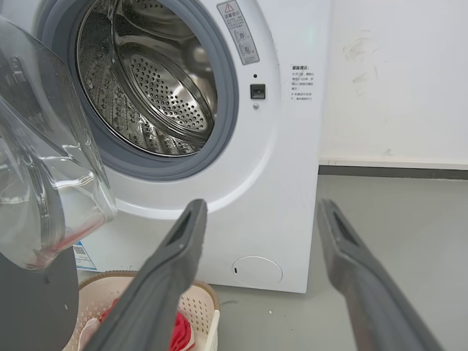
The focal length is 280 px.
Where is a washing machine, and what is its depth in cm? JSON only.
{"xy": [196, 63], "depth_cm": 78.0}
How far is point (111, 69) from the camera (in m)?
0.799
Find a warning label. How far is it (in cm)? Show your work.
Pixel: (302, 74)
Edges: (302, 65), (302, 100)
Size in pixels = 100 − 65 = 35 px
Physical size ≈ 4.7 cm
Distance from the camera = focal length × physical size / size in pixels = 280 × 4.7 / 35 = 37.6 cm
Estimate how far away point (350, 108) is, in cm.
99.0
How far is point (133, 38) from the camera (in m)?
0.767
